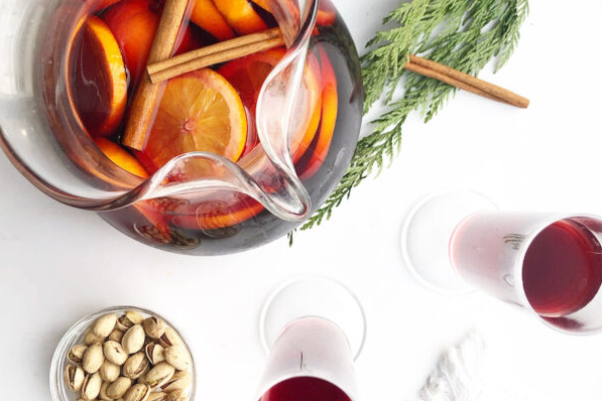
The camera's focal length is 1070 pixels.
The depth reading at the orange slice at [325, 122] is 507 mm.
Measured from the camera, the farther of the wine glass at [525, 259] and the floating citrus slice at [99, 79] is the wine glass.
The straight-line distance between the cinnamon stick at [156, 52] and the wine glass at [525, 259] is 240 mm.
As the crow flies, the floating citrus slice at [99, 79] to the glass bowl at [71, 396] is 203 mm.
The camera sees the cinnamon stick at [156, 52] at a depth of 516 mm.
